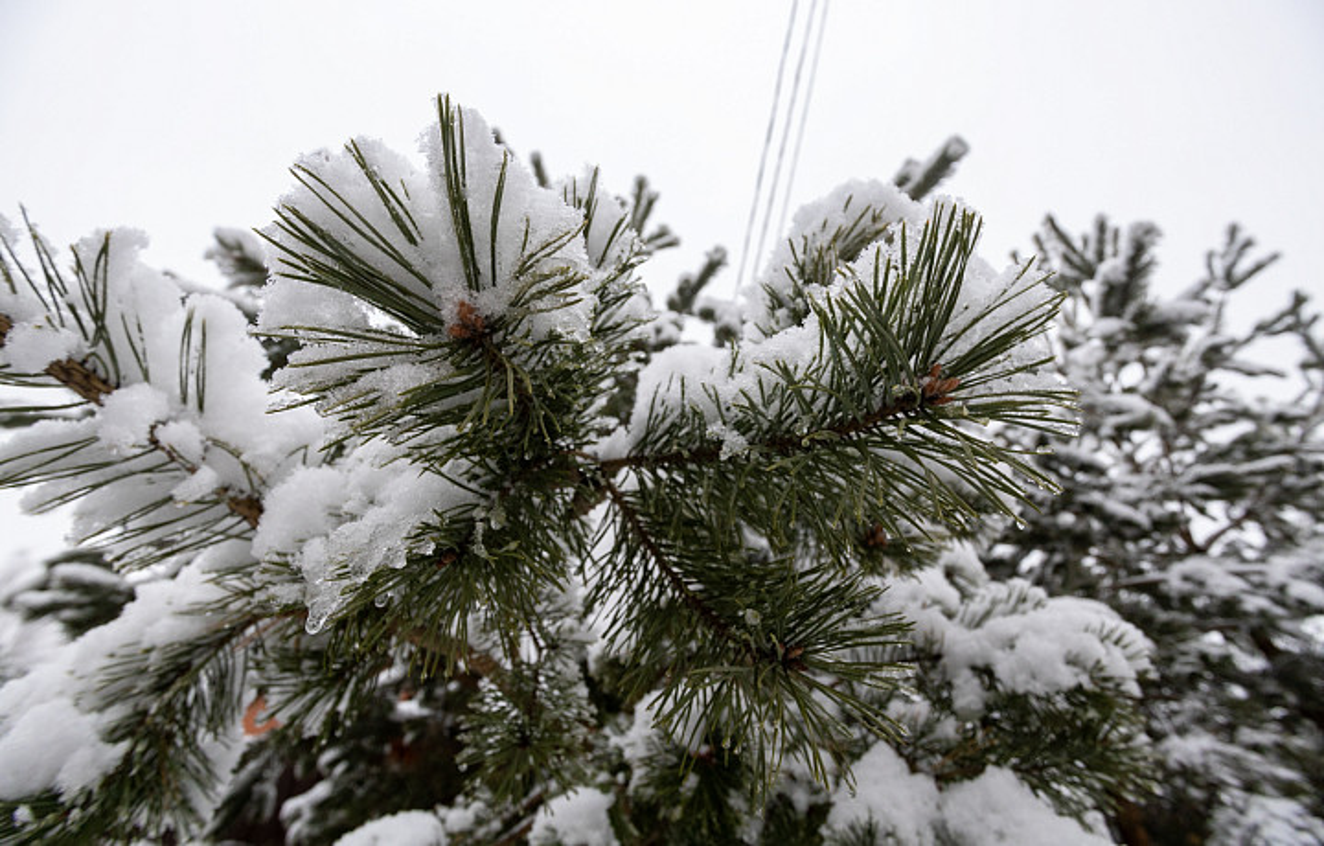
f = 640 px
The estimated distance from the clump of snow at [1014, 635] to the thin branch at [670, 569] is 26.8 centimetres.
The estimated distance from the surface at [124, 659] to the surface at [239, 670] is 4.6 centimetres.
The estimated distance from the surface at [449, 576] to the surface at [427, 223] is 10.9 centimetres.
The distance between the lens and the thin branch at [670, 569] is 24.1 centimetres.
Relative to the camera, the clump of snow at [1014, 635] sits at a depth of 38.7 centimetres.
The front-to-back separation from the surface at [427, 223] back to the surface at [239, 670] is 13.0 centimetres.
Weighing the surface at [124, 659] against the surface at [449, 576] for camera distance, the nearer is the surface at [449, 576].
